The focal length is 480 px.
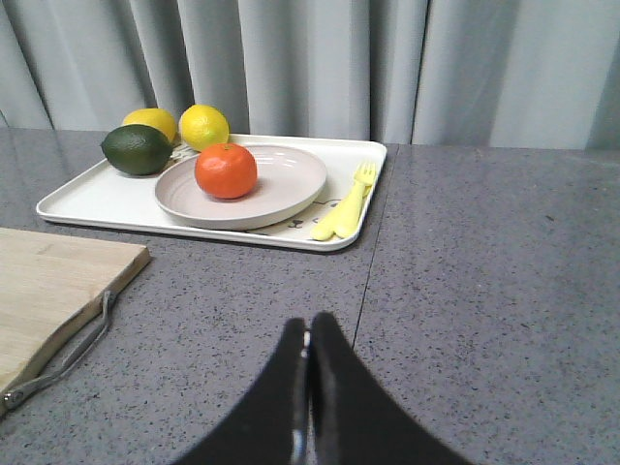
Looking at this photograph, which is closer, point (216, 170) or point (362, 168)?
point (216, 170)

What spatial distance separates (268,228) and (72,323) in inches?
7.99

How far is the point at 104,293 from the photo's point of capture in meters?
0.401

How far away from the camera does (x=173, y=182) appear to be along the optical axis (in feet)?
1.903

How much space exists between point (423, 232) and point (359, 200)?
0.077 m

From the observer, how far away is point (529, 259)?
1.420 feet

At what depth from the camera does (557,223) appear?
48.2cm

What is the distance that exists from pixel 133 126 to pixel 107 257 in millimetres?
232

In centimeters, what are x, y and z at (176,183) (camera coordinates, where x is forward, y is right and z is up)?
(58.3, -15.9, 4.6)

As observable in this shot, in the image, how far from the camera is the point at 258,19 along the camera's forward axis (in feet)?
2.157

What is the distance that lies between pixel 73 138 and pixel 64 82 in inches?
3.57

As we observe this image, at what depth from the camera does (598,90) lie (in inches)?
23.75

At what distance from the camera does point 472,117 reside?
2.206 ft

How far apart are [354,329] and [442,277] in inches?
3.99

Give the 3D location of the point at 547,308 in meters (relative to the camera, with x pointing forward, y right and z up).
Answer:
(0.375, 0.188, -0.068)

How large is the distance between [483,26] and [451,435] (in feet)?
1.683

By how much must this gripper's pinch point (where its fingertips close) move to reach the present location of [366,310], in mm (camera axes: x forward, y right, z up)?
(268, 45, -40)

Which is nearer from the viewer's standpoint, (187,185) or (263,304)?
(263,304)

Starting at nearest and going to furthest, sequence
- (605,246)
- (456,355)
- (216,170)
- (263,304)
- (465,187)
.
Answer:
1. (456,355)
2. (263,304)
3. (605,246)
4. (216,170)
5. (465,187)

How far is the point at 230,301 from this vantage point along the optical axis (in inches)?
15.89

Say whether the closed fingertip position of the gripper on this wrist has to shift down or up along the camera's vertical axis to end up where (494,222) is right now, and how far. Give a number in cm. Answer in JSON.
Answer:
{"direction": "up", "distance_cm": 3.1}

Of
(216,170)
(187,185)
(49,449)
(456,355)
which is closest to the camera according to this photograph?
(49,449)

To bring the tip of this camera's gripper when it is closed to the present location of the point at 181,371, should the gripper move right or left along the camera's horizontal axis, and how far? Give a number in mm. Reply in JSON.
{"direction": "left", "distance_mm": 92}

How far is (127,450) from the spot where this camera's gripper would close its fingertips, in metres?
0.231

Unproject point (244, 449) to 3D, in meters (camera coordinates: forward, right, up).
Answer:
(0.064, -0.008, -0.030)

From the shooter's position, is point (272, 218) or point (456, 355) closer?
point (456, 355)

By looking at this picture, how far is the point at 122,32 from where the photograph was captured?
0.727 m
